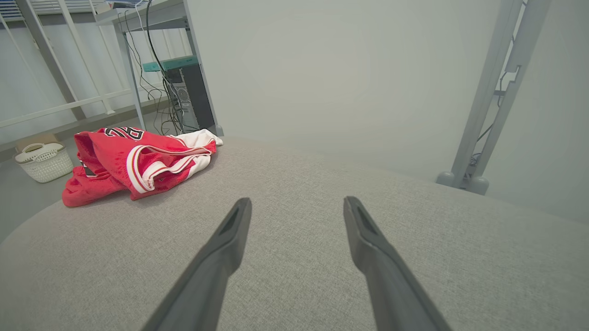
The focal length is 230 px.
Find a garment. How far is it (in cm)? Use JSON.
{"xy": [138, 161], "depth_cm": 32.4}
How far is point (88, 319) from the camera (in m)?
0.202
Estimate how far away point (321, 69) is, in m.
0.648
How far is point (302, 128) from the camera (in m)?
0.786
